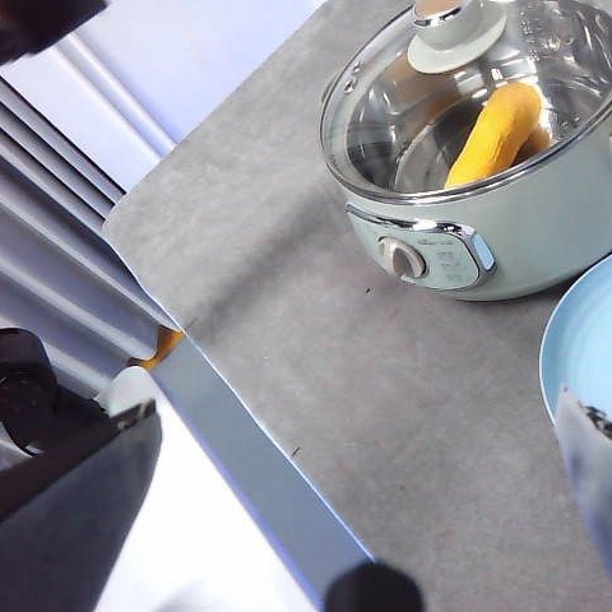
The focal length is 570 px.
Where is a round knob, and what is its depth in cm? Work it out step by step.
Pixel: (400, 260)
Opposite edges: (379, 246), (423, 273)
Span in pixels = sqrt((423 - 379)**2 + (273 - 246)**2) = 52 px
True span ~ 3.8 cm
Depth = focal length * true span / span in pixels = 570 * 3.8 / 52 = 41.7 cm
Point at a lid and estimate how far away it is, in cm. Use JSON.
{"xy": [398, 121], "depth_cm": 49.2}
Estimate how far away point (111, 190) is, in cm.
146.0
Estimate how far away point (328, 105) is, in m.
0.468
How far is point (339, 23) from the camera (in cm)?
82.5
